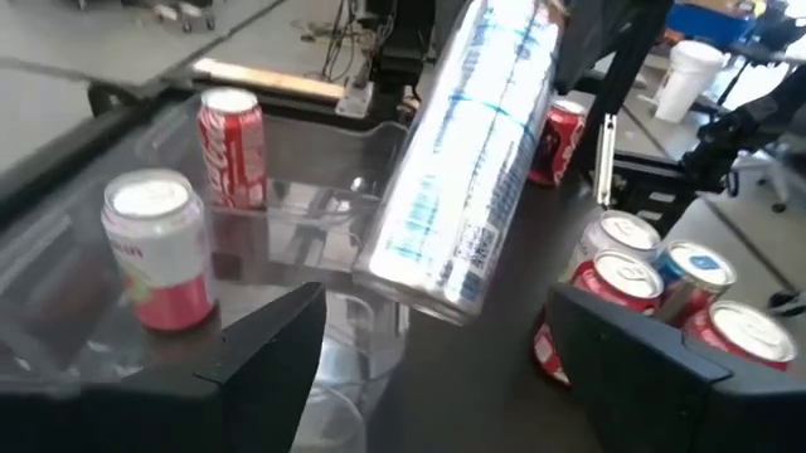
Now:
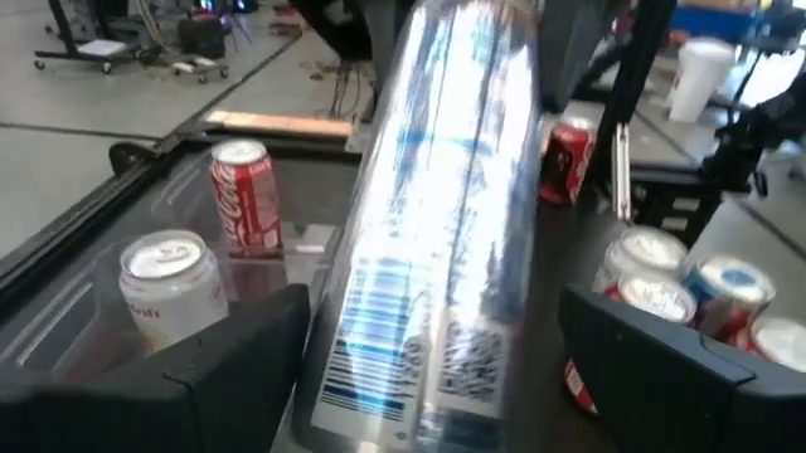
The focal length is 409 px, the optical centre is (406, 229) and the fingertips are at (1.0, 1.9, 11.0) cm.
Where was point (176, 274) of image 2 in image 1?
[161, 215]
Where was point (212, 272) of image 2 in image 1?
[197, 216]
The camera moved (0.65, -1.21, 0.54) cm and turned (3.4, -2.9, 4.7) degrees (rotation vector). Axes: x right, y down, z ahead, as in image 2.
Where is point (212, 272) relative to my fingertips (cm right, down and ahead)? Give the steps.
Same point in image 1: (197, 216)
Lens distortion: small
With the camera's turn undone = (197, 216) rotated by (-3.4, 2.9, -4.7) degrees = (223, 256)
Disparity in y = 256 - 272 = -16 px
Pixels from centre = 256 - 229 = 27 px
Depth = (focal length * move down - pixels from centre * move ahead) / disparity = (409 * (-1.21) - 27 * 0.54) / (-16) = (-494.89 - 14.58) / (-16) = -509.47 / (-16) = 31.8 cm
Right of the camera: about -15.3 cm
Down from the camera: about 3.4 cm
Offset = (right, down, depth) - fingertips = (-15.3, 3.4, 31.8) - (1.0, 1.9, 11.0) = (-16.3, 1.5, 20.8) cm
Would the fingertips close on that exact spot? no
